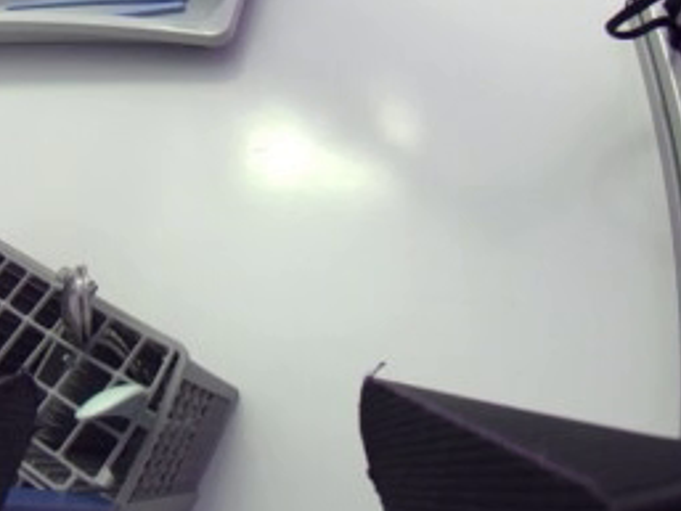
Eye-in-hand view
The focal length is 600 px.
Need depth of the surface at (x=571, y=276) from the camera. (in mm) ~340 mm
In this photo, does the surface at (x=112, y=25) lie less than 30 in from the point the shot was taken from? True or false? true
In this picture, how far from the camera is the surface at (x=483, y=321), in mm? ~334 mm
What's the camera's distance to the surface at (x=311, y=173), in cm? ~36.9 cm
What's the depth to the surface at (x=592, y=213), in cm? ~35.2 cm
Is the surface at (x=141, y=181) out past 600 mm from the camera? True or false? false
